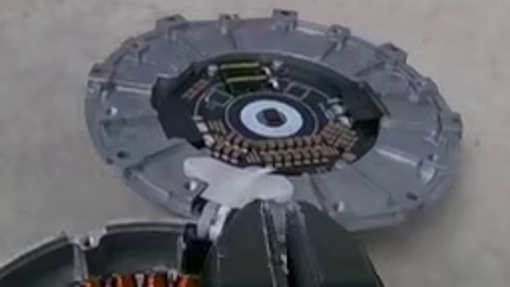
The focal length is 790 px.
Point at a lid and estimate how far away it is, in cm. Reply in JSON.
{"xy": [323, 106], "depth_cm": 15.9}
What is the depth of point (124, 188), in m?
0.155
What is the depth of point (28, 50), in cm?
17.7
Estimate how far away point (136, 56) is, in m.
0.163
